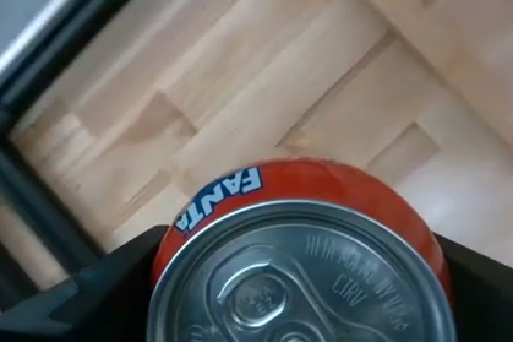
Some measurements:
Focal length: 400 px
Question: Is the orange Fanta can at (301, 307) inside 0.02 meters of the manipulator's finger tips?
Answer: no

